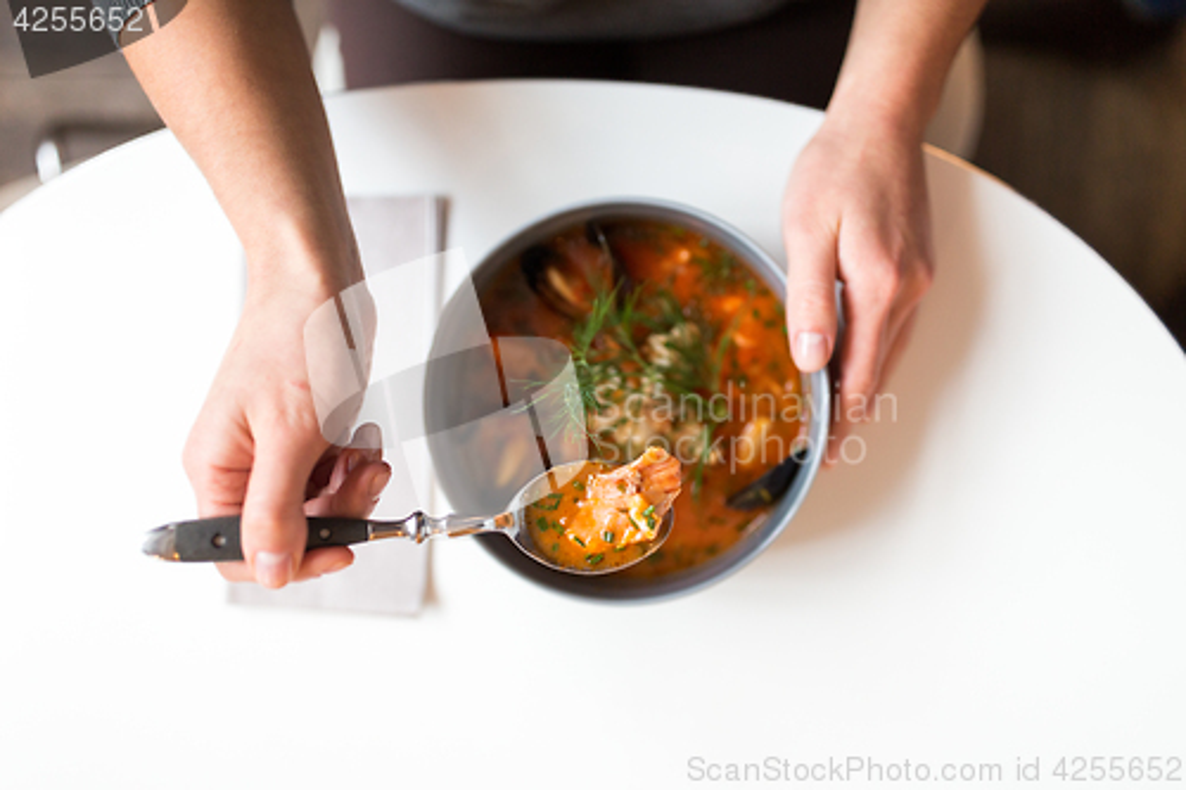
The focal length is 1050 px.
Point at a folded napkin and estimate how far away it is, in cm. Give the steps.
Location: (411, 468)
Opposite edges: (359, 610), (416, 198)
Size in the image = sqrt((416 - 359)^2 + (610 - 198)^2) = 416 px
Real size ≈ 20.4 cm
Depth = focal length * real size / size in the image = 1050 * 20.4 / 416 = 51.5 cm
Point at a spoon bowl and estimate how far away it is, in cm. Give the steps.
Location: (551, 487)
Opposite edges: (511, 501), (653, 551)
Size in the image = sqrt((653 - 511)^2 + (551 - 501)^2) = 151 px
Real size ≈ 5.5 cm
Depth = focal length * real size / size in the image = 1050 * 5.5 / 151 = 38.2 cm
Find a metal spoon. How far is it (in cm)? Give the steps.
Location: (364, 532)
Opposite edges: (145, 542), (672, 513)
Size in the image = sqrt((672 - 145)^2 + (542 - 513)^2) = 528 px
Real size ≈ 20.2 cm
Depth = focal length * real size / size in the image = 1050 * 20.2 / 528 = 40.2 cm
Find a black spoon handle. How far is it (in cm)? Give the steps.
Location: (228, 537)
Opposite edges: (145, 544), (368, 530)
Size in the image = sqrt((368 - 145)^2 + (544 - 530)^2) = 223 px
Real size ≈ 8.6 cm
Depth = focal length * real size / size in the image = 1050 * 8.6 / 223 = 40.5 cm
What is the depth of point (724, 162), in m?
0.536
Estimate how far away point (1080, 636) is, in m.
0.508
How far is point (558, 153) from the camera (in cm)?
54.0
